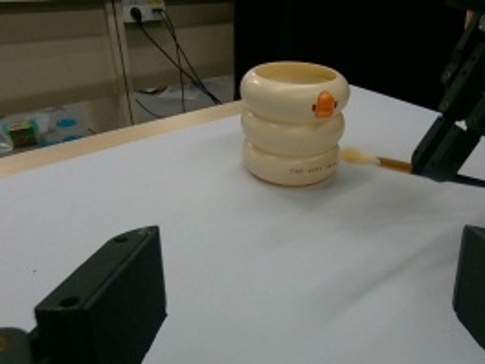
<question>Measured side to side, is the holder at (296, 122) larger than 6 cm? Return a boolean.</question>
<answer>true</answer>
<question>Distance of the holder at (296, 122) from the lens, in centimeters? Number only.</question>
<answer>35.1</answer>
